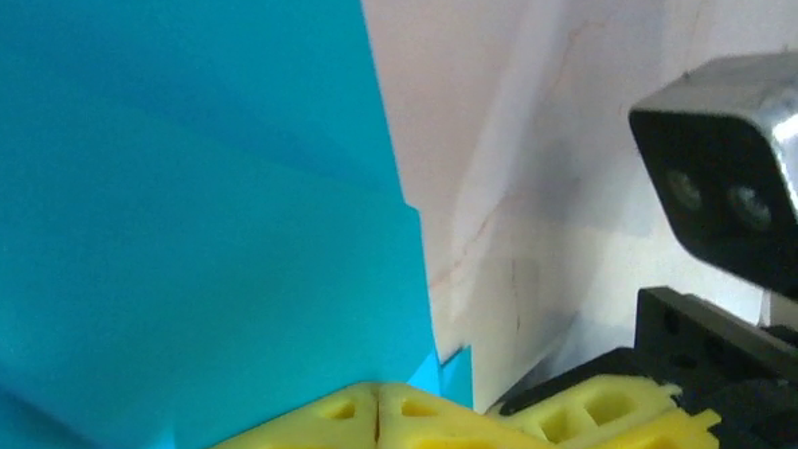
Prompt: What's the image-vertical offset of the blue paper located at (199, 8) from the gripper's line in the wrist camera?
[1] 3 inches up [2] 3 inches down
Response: [1] 3 inches up

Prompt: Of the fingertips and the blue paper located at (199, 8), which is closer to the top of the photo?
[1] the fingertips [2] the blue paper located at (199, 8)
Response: [2] the blue paper located at (199, 8)

